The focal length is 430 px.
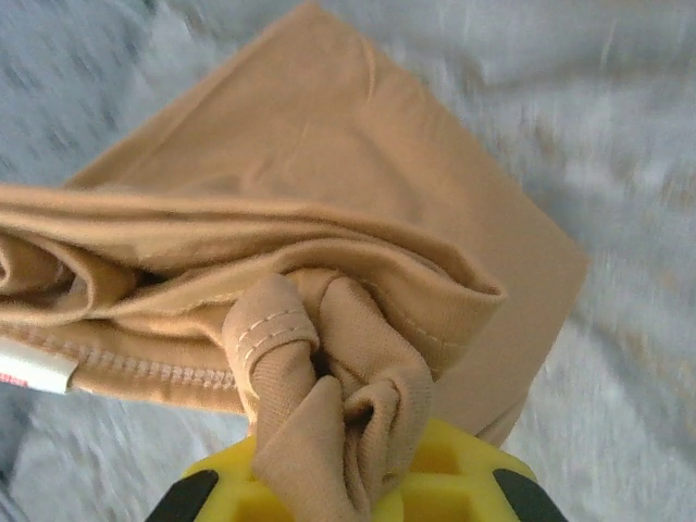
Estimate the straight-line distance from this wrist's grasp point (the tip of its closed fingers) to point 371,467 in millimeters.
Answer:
32

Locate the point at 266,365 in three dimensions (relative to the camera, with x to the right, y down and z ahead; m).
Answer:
(-0.015, 0.018, 0.075)

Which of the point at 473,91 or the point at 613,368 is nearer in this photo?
the point at 613,368

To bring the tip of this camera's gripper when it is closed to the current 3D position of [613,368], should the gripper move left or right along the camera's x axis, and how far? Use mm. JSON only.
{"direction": "right", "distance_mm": 158}

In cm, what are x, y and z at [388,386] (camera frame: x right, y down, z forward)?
(0.6, 2.1, 7.0)

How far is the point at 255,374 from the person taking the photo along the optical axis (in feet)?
0.248

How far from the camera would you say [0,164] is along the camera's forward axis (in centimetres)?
54.5

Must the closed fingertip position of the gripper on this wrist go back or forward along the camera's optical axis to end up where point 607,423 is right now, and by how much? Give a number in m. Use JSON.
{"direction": "forward", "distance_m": 0.156}

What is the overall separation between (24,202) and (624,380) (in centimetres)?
29.7

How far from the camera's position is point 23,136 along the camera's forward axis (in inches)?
22.00

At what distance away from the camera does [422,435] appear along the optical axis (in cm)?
7.2

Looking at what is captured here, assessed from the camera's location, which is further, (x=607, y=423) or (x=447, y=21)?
(x=447, y=21)

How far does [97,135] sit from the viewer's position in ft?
2.080

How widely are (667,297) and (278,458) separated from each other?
0.269 meters

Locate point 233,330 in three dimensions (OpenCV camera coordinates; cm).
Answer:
(-2.2, 1.3, 8.2)

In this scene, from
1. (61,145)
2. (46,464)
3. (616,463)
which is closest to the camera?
(616,463)

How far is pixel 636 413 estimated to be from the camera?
0.243 metres

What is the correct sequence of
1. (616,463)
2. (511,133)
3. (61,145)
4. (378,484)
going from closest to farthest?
(378,484) < (616,463) < (511,133) < (61,145)

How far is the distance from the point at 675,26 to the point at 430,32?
171 millimetres

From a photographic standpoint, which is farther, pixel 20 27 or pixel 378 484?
pixel 20 27

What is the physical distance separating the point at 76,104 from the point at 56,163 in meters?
0.090

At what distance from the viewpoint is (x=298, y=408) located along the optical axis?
0.067 m

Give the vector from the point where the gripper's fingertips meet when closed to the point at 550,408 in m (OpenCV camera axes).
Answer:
(0.126, 0.057, 0.172)

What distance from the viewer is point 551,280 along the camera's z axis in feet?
0.820

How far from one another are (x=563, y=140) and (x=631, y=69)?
0.059m

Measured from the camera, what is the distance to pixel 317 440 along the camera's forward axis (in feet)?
0.204

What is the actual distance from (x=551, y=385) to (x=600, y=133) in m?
0.168
